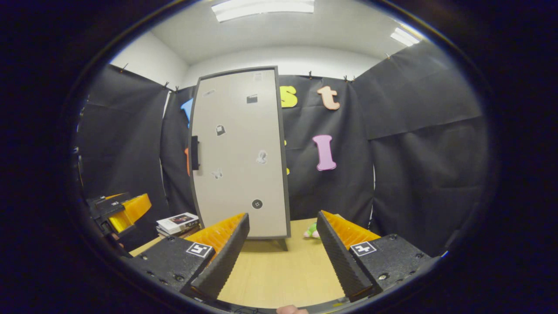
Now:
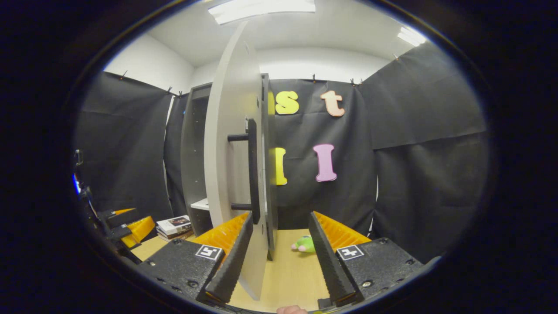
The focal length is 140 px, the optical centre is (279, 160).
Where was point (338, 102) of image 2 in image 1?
[333, 96]
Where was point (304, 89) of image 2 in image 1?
[301, 84]
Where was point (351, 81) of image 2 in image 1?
[344, 78]
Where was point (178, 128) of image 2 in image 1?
[174, 123]
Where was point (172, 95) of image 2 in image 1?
[169, 90]
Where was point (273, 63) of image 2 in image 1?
[271, 60]
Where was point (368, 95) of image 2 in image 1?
[360, 90]
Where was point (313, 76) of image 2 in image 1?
[309, 73]
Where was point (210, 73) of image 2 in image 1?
[205, 70]
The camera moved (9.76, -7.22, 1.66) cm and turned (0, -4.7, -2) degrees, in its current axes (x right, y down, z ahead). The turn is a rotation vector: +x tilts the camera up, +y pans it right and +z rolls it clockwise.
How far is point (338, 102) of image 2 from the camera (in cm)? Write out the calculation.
Same point in image 1: (333, 96)
Lens distortion: too large to triangulate
Estimated depth ≈ 98.9 cm
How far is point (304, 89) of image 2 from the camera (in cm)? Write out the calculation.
Same point in image 1: (301, 84)
Lens distortion: too large to triangulate
Estimated depth ≈ 106.3 cm
